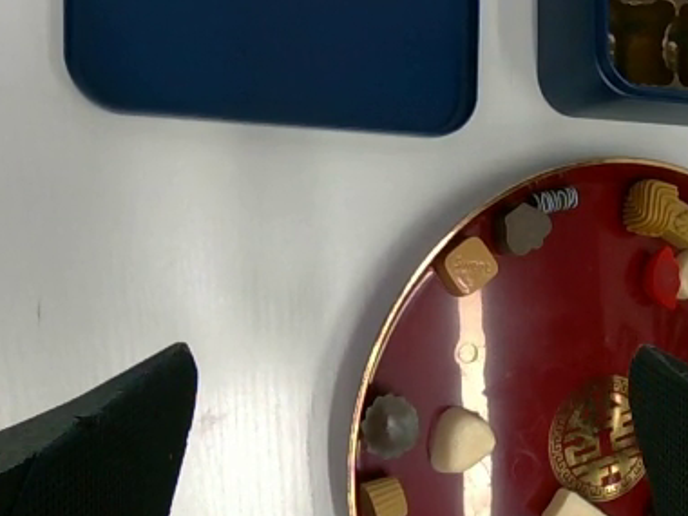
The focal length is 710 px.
Depth of the nearby tin near (571, 4) from the viewer?
Options: 33.9 cm | 49.4 cm
33.9 cm

From this vantage point, how far off is the surface at (381, 303)?
Options: 17.6 cm | 34.9 cm
34.9 cm

For this image, determine the depth of the surface at (654, 114).
Options: 13.7 cm | 22.2 cm | 36.1 cm | 58.5 cm
36.1 cm

Depth estimate for the surface at (58, 151), please.
Options: 18.0 cm | 31.7 cm | 10.2 cm
31.7 cm

dist the nearby tin near (571, 4) to the surface at (2, 212)?
Options: 48.3 cm | 85.0 cm | 27.4 cm
27.4 cm

does the surface at (2, 212) sit further than 40 cm away from the lens
Options: Yes | No
No

